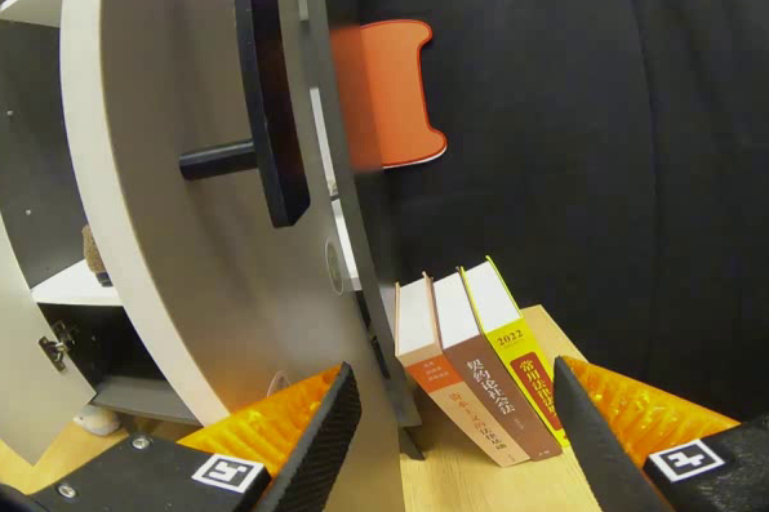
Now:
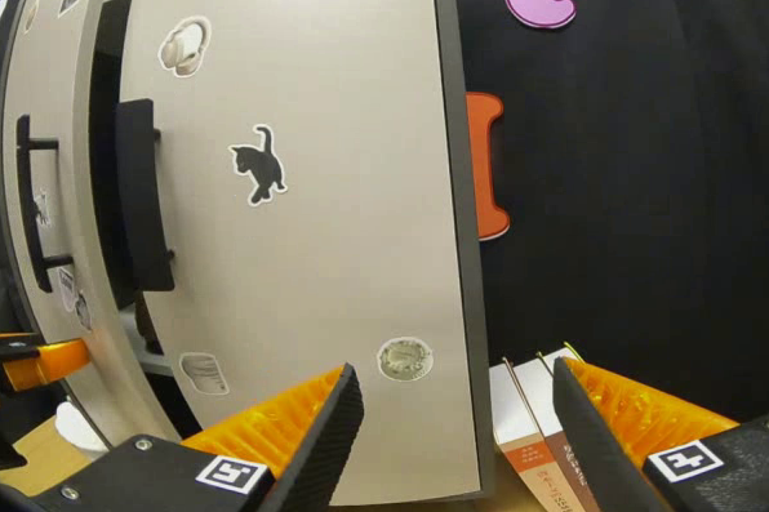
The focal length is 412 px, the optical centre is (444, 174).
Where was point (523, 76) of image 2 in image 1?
[452, 2]
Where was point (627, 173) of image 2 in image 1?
[563, 94]
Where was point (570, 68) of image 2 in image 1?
out of view
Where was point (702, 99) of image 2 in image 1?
[642, 22]
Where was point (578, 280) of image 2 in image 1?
[520, 203]
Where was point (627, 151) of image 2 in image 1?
[562, 73]
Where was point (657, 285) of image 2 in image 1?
[604, 209]
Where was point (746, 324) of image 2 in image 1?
[702, 250]
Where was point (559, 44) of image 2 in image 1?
out of view
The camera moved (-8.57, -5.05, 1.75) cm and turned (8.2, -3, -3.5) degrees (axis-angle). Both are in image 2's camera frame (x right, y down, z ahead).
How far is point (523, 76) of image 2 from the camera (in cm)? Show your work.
Same point in image 1: (452, 2)
Lens distortion: too large to triangulate
Depth by eye ≈ 80.2 cm
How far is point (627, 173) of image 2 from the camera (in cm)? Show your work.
Same point in image 1: (563, 94)
Lens distortion: too large to triangulate
Depth by eye ≈ 80.5 cm
